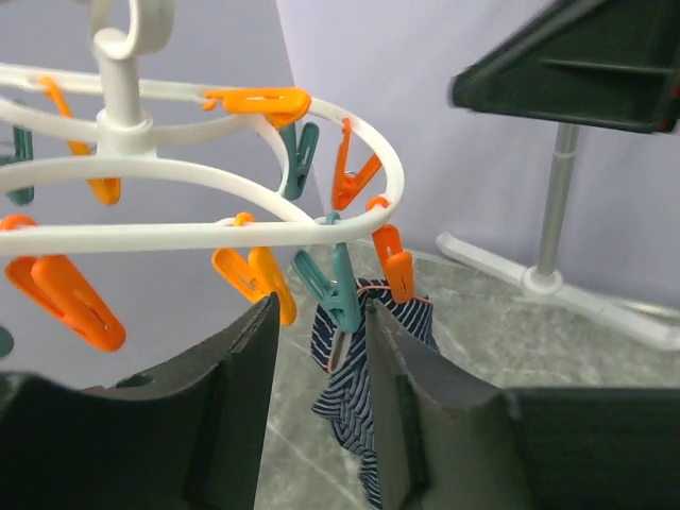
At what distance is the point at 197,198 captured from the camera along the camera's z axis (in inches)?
22.41

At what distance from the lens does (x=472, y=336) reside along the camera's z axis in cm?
61.0

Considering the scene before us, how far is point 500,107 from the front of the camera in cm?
18.5

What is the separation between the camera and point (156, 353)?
0.560 metres

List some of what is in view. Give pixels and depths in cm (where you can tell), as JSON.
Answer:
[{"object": "teal peg", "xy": [332, 290], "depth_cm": 24.1}, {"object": "hanger", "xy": [160, 239]}]

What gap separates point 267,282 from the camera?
0.210m

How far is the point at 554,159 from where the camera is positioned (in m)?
0.481

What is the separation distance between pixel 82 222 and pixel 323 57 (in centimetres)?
41.1

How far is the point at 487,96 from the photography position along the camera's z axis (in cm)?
18.4

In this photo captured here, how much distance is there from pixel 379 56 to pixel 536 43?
1.491ft

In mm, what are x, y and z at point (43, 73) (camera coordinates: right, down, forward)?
(-157, -97, 218)

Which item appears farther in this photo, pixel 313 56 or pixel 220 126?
pixel 313 56

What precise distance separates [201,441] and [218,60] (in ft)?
1.869

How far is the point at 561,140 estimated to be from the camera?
1.504 feet

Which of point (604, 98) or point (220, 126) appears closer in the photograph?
point (604, 98)

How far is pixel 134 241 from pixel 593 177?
58.9cm

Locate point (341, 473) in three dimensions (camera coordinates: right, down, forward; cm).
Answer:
(0.4, 26.0, 49.9)

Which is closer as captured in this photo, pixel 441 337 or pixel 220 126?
pixel 220 126
